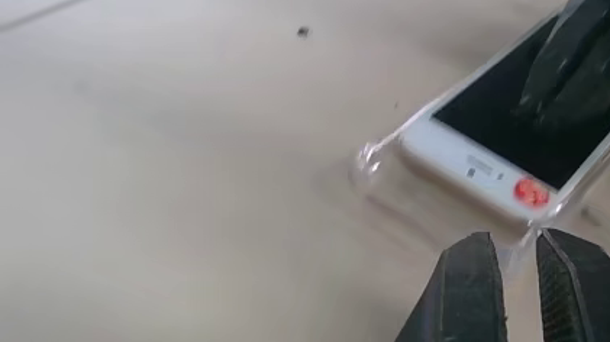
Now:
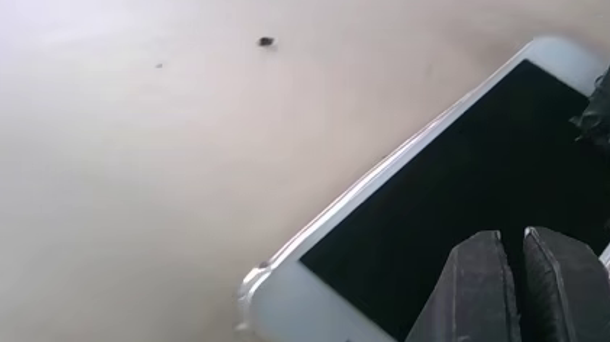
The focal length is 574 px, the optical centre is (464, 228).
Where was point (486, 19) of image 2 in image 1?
[458, 16]
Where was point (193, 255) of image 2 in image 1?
[261, 140]
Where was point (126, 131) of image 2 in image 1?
[203, 72]
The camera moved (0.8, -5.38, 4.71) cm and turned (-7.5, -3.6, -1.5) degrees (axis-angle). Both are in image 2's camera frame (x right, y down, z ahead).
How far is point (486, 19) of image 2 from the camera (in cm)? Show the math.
In image 1: (458, 16)
Lens distortion: small
Without the rotation = (458, 16) rotated by (7.5, 3.6, 1.5) degrees = (502, -74)
Disparity in y = -74 − 19 = -93 px
Pixels from centre = -74 − 228 = -302 px
Depth = (focal length × move down − pixels from centre × move ahead) / disparity = (574 × (-5.38) − (-302) × 4.71) / (-93) = (-3088.12 − (-1422.42)) / (-93) = -1665.7 / (-93) = 17.9 cm
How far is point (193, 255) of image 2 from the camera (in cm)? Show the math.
In image 1: (261, 140)
Lens distortion: small
Without the rotation = (261, 140) rotated by (7.5, 3.6, 1.5) degrees = (299, 59)
Disparity in y = 59 − 255 = -196 px
Pixels from centre = 59 − 228 = -169 px
Depth = (focal length × move down − pixels from centre × move ahead) / disparity = (574 × (-5.38) − (-169) × 4.71) / (-196) = (-3088.12 − (-795.99)) / (-196) = -2292.13 / (-196) = 11.7 cm
